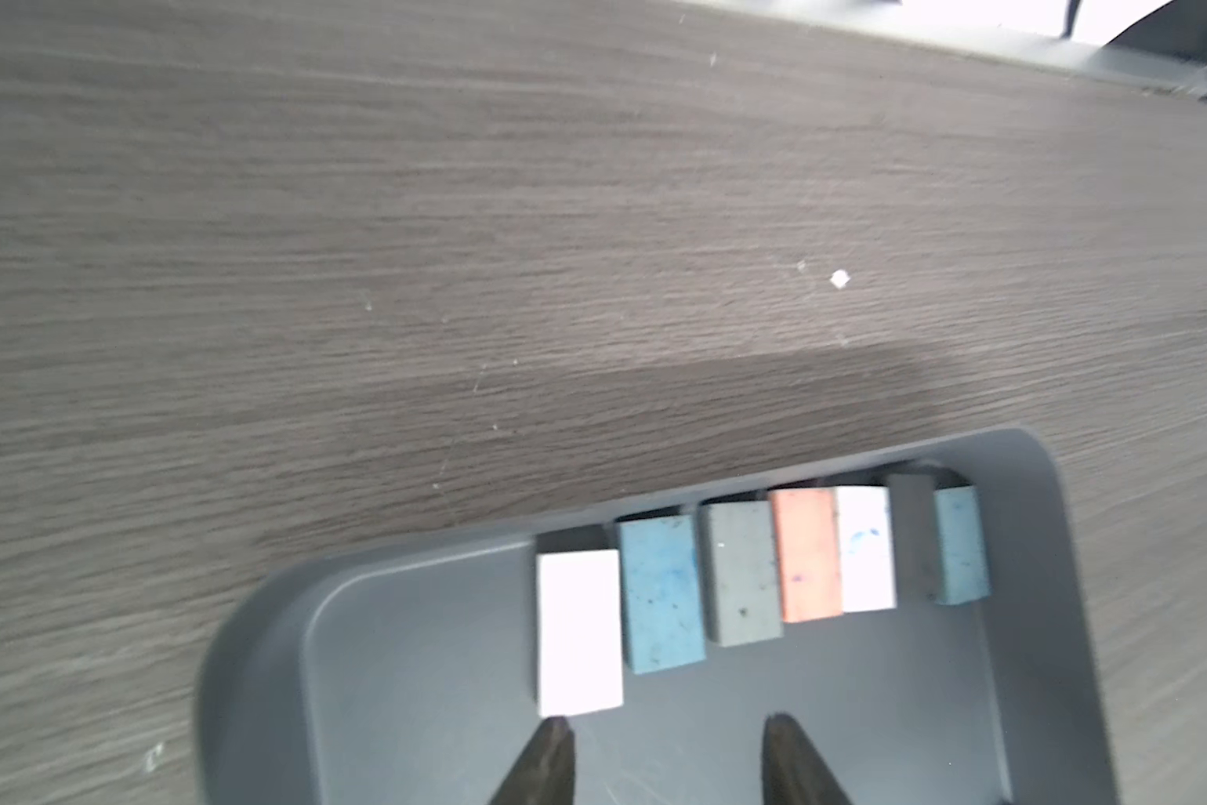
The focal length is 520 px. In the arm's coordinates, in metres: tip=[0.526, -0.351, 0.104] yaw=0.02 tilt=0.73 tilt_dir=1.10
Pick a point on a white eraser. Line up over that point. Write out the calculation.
White eraser: pixel (579, 644)
Spot straight below the gripper: (573, 671)
Error right in the image ≈ 0.002 m
Error up in the image ≈ 0.007 m
Image right, in the arm's axes = (cos(yaw), sin(yaw)) = (cos(0.02), sin(0.02)) = (1.000, 0.020)
Image up, in the arm's axes = (-sin(yaw), cos(yaw)) = (-0.020, 1.000)
Move = error right × image right + error up × image up = 0.002 × (1.000, 0.020) + 0.007 × (-0.020, 1.000) = (0.002, 0.007) m
New position = tip + move = (0.526, -0.351) + (0.002, 0.007) = (0.528, -0.344) m
Length of the move = √(0.002² + 0.007²) = 0.007 m
Lined up before moving (within 0.02 m)? 0.007 < 0.02, so yes
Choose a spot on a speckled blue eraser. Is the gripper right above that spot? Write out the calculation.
Speckled blue eraser: pixel (657, 543)
Spot straight below the gripper: (573, 671)
Error right in the image ≈ 0.027 m
Error up in the image ≈ 0.034 m
Image right, in the arm's axes = (cos(yaw), sin(yaw)) = (cos(0.02), sin(0.02)) = (1.000, 0.020)
Image up, in the arm's axes = (-sin(yaw), cos(yaw)) = (-0.020, 1.000)
Move = error right × image right + error up × image up = 0.027 × (1.000, 0.020) + 0.034 × (-0.020, 1.000) = (0.026, 0.035) m
New position = tip + move = (0.526, -0.351) + (0.026, 0.035) = (0.552, -0.316) m
Length of the move = √(0.026² + 0.035²) = 0.044 m
Lined up (within 0.02 m)? 0.044 ≥ 0.02, so no
